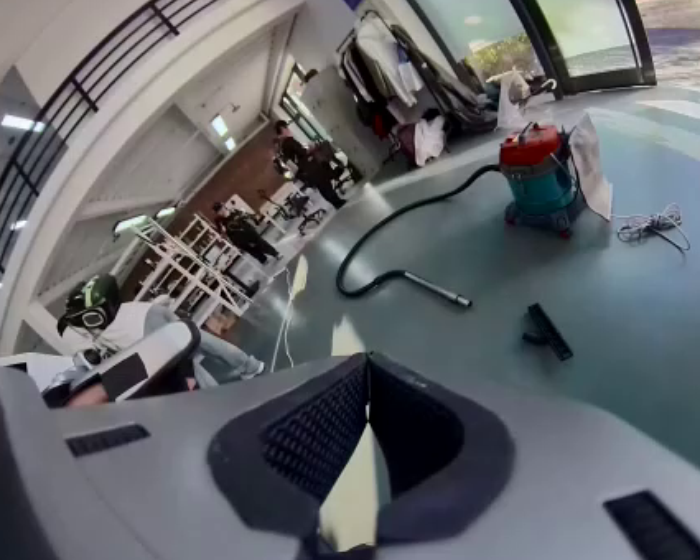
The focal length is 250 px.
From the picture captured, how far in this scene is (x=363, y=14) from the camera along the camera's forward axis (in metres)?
1.618

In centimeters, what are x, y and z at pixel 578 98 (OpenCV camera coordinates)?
(180.5, -135.0, 115.4)

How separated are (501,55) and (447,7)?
2.234 feet

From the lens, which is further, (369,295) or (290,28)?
(290,28)

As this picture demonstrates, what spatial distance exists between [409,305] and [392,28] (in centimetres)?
229.7

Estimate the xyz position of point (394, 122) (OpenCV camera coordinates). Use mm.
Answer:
(512, -1853, 2544)

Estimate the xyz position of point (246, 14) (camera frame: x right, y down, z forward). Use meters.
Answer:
(-1.303, -2.949, 1.781)

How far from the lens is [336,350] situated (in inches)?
59.51

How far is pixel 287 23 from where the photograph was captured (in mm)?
2342

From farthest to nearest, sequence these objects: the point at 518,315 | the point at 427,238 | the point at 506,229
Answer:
1. the point at 427,238
2. the point at 506,229
3. the point at 518,315

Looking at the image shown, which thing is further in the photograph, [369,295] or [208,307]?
[208,307]

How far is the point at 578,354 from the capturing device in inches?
24.81

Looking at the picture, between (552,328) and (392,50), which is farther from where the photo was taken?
(392,50)

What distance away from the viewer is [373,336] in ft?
4.492

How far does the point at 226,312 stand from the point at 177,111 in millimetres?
3143

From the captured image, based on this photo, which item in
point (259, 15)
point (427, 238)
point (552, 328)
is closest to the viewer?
point (552, 328)

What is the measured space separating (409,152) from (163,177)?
207.35 inches

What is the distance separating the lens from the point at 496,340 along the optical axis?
88.3cm

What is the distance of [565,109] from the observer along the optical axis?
47.68 inches

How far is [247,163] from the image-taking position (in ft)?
20.797

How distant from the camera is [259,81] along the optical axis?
13.352 feet

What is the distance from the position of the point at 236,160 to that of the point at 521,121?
273.98 inches

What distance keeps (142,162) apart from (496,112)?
16.905ft
